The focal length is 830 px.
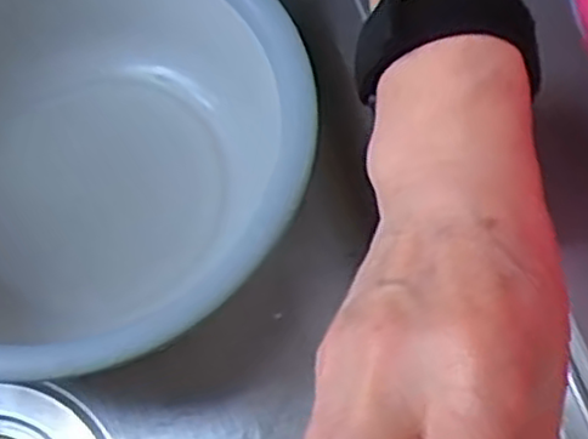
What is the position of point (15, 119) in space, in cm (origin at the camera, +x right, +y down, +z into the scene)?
(-21.7, -7.8, 63.7)

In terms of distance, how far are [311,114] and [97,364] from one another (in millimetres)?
193

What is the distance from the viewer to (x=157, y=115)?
63.5cm

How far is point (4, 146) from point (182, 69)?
0.155 meters

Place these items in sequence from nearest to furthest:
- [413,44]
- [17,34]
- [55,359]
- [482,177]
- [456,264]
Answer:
[456,264], [482,177], [413,44], [55,359], [17,34]

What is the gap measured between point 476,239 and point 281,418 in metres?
0.347

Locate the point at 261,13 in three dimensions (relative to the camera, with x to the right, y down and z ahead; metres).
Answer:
(-0.022, -0.139, 0.554)

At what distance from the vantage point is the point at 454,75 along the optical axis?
0.871 feet

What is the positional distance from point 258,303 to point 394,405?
370 millimetres

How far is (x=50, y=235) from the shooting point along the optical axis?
634 millimetres

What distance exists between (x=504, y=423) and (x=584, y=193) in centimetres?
19.7

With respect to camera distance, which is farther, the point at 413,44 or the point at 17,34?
the point at 17,34

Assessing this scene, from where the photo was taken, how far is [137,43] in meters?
0.619

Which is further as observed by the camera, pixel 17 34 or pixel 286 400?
pixel 17 34

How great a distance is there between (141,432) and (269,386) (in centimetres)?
9.0

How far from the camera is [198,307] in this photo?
46.4cm

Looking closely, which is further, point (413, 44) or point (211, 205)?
point (211, 205)

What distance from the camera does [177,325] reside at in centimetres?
46.3

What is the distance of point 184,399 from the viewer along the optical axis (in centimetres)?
56.1

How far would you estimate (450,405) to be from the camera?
19.9 centimetres

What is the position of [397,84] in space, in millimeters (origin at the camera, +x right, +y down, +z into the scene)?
(35, -45, 278)

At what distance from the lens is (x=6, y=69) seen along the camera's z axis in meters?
0.626

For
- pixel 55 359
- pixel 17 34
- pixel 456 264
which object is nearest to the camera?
pixel 456 264
